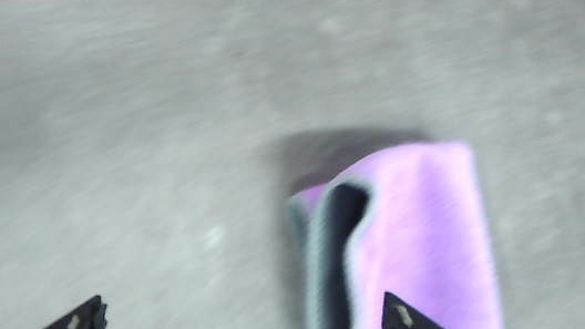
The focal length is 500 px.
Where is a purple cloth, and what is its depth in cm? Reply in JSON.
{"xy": [416, 245], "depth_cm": 28.6}
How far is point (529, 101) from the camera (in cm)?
34.6
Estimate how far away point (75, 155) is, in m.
0.259
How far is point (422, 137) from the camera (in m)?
0.319
